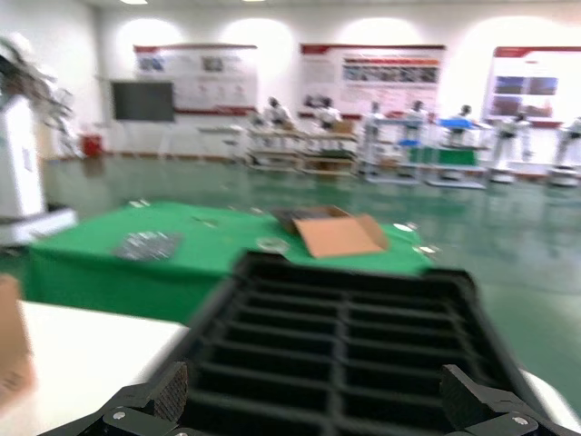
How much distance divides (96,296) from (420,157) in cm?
588.1

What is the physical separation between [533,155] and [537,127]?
457 millimetres

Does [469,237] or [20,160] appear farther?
[469,237]

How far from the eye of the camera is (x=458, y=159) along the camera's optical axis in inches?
224.10

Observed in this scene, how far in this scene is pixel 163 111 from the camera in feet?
23.19

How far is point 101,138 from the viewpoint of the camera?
23.972 ft

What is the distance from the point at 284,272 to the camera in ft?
1.77

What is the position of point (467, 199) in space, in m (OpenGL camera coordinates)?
(2.616, 0.314, -5.304)

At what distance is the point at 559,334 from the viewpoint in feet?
6.95

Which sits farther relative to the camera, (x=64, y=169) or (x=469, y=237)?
(x=64, y=169)

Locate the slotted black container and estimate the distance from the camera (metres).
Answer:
(344, 335), 0.431 metres

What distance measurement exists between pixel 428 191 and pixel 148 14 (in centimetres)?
632.4

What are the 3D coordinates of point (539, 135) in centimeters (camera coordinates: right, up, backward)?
(408.7, 139.8, -581.6)

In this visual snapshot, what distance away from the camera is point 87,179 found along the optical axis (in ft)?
17.79

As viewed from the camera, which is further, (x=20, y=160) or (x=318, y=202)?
(x=318, y=202)

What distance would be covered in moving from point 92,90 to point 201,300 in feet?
25.10

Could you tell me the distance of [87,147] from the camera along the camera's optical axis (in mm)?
7029

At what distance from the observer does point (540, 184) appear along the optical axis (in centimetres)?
638.1
